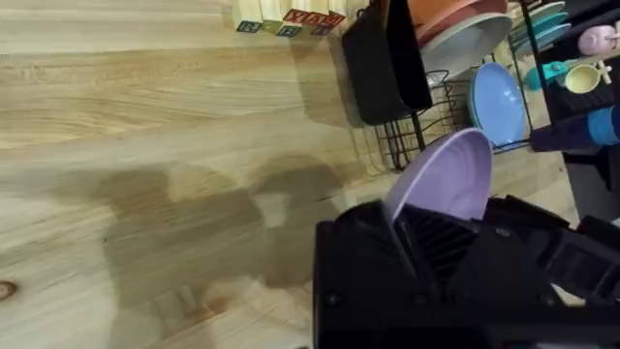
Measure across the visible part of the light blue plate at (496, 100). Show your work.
Actual size: about 16.4 cm
Edge pixels: (494, 63), (498, 145)
Size in pixels = sqrt((498 - 494)^2 + (145 - 63)^2) = 82 px
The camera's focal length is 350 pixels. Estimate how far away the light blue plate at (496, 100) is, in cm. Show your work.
Depth = focal length * actual size / size in pixels = 350 * 16.4 / 82 = 70.0 cm
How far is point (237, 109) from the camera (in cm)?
46.1
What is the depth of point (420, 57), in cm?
46.3
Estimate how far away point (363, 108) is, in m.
0.510
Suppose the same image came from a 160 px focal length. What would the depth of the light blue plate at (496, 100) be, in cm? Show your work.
Depth = focal length * actual size / size in pixels = 160 * 16.4 / 82 = 32.0 cm
